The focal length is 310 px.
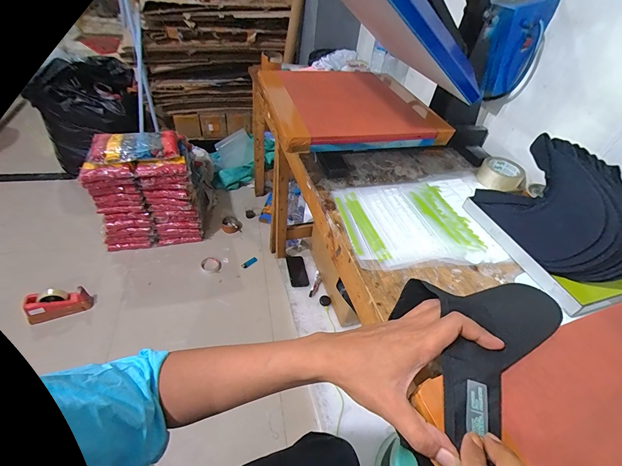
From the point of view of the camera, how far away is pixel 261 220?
5.546ft

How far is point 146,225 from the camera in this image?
1.344 metres

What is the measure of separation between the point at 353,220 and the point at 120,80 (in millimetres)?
1439

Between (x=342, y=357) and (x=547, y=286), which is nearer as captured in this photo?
(x=342, y=357)

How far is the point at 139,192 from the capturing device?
1.224 meters

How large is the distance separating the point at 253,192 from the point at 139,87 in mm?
738

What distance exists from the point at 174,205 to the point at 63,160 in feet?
2.314

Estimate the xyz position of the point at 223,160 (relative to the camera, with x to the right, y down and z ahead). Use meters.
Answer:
(-0.527, -0.437, 1.868)

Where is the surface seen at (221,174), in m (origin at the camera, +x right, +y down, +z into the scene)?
(-0.505, -0.330, 1.756)

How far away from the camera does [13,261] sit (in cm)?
126.8

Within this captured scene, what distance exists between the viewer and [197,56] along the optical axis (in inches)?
59.59

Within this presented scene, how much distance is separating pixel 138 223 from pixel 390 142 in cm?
113.3

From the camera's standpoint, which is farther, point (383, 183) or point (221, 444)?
point (221, 444)

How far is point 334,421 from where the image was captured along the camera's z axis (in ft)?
3.255

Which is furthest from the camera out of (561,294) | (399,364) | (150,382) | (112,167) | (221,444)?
(112,167)

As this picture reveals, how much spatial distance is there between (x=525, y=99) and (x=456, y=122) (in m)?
0.164

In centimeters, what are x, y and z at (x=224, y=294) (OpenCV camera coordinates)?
(-37.0, 26.2, 131.9)

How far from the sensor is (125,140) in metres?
1.175

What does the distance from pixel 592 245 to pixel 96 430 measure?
75.4 cm

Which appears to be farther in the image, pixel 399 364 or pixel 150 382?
pixel 150 382

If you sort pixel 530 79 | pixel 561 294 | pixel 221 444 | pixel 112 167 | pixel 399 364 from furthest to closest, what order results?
1. pixel 112 167
2. pixel 221 444
3. pixel 530 79
4. pixel 561 294
5. pixel 399 364

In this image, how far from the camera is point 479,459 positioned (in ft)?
0.723

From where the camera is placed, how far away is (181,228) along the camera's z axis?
1.426 m
